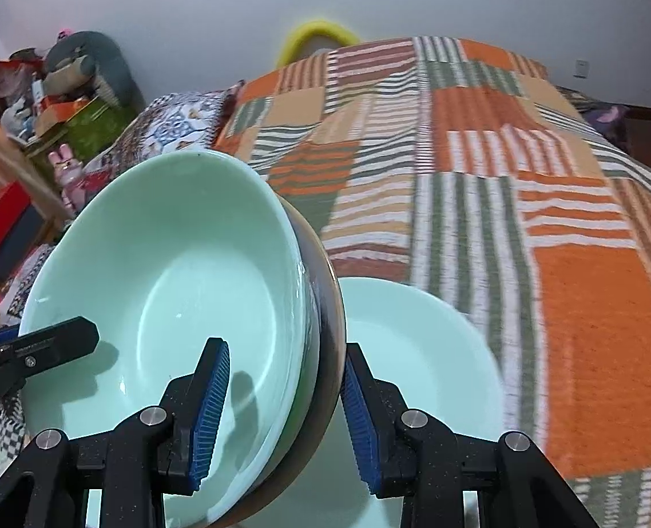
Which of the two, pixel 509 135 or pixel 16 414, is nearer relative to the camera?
pixel 509 135

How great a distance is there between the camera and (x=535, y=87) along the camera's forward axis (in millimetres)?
529

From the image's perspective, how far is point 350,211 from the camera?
34.9 cm

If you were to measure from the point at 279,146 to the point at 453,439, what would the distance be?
0.607 meters

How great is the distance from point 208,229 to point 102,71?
1665 millimetres

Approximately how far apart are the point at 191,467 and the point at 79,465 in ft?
0.088

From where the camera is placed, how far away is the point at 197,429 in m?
0.070

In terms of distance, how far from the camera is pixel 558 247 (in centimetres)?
24.9

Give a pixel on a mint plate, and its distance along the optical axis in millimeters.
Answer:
(427,343), 216 millimeters

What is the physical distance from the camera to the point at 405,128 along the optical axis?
0.447 meters

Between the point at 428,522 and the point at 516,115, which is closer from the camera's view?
the point at 428,522

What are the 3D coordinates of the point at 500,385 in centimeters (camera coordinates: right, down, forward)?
(10.2, 6.8, 17.7)

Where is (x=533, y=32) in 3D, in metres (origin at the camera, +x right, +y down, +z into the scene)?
(0.970, -1.013, 1.119)

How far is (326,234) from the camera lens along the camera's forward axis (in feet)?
1.095

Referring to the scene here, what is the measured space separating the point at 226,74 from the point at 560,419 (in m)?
1.688

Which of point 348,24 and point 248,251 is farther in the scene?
point 348,24

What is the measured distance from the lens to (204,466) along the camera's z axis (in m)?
0.069

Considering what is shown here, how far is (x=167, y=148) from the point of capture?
69.6 centimetres
